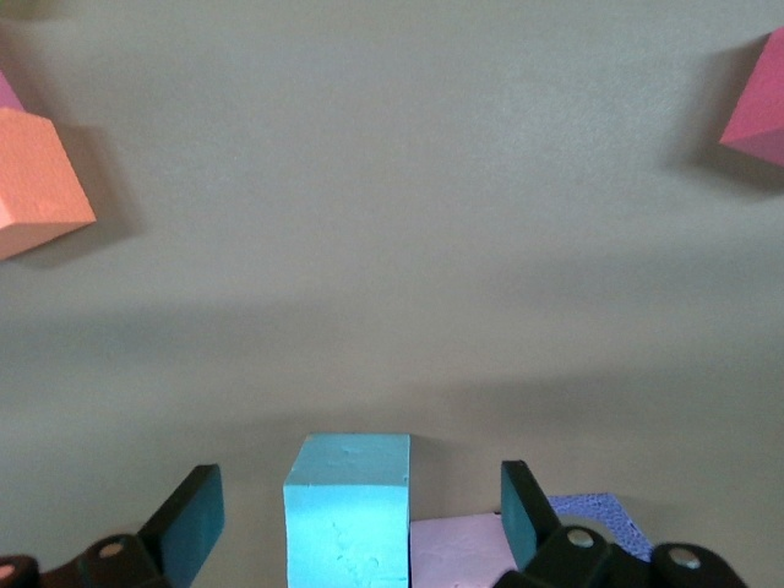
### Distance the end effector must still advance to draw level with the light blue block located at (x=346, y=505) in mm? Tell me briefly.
Something like 62 mm.

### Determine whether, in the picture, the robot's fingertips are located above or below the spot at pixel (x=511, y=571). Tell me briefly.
The robot's fingertips appear above the spot at pixel (x=511, y=571) in the picture.

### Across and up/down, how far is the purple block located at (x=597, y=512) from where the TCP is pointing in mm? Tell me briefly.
Move 130 mm to the right and 79 mm down.

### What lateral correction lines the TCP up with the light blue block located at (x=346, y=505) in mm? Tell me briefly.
Maybe 12 mm to the left.

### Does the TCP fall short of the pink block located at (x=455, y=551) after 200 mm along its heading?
no

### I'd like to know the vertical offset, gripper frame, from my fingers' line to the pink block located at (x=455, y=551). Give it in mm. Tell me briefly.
Estimate: 95 mm down.

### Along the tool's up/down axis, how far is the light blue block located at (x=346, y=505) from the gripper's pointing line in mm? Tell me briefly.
Shift 50 mm down to line up.

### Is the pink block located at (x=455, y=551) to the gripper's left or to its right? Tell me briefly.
The pink block located at (x=455, y=551)? right.

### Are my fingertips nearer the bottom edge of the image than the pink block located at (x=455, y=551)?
No.

